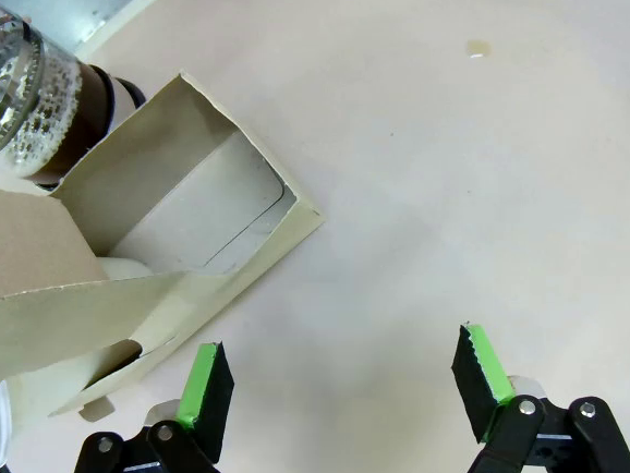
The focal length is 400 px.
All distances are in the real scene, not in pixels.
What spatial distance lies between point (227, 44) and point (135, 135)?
12.6 centimetres

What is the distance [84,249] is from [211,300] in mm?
78

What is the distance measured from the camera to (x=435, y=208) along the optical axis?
0.765ft

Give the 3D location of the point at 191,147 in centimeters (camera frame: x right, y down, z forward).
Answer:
(-7.6, -5.5, 23.1)

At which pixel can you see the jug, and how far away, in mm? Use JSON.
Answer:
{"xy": [3, 88], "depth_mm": 147}

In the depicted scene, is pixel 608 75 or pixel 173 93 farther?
pixel 608 75

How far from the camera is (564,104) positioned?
0.735 ft

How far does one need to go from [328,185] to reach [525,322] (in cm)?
15.1

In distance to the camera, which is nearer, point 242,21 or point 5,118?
point 5,118

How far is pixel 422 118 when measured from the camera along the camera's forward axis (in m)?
0.239

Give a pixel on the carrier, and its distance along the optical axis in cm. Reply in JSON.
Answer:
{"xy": [156, 165], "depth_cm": 21.8}

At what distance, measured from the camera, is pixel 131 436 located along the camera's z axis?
253 mm

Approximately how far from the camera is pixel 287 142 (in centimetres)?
25.1

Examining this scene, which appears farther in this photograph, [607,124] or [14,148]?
[607,124]

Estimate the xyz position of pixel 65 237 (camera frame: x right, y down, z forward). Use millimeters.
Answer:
(-110, 0, 151)

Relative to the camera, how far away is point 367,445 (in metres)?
0.227

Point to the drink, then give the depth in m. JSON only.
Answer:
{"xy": [80, 88], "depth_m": 0.195}

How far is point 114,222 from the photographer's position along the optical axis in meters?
0.237

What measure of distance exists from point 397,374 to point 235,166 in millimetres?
168

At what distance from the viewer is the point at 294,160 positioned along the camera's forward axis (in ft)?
0.818
